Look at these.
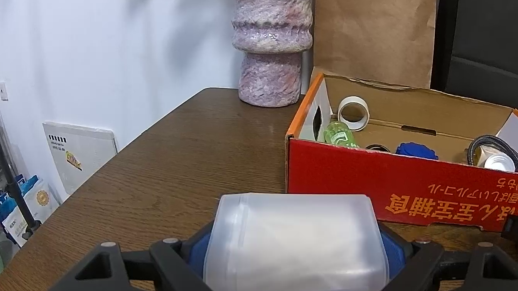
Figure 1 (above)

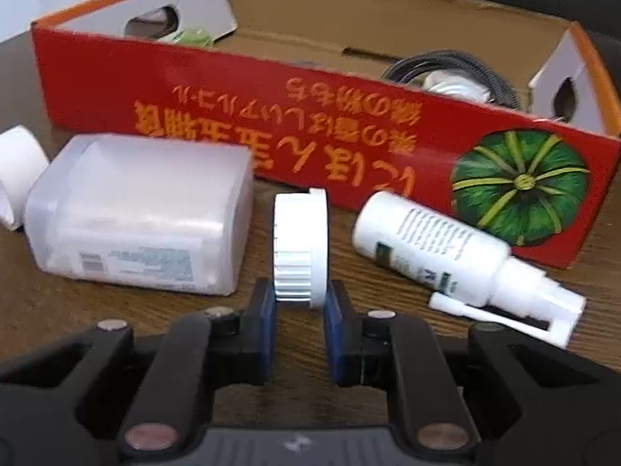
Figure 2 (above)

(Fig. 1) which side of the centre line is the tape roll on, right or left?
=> right
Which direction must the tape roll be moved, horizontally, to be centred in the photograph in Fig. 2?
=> right
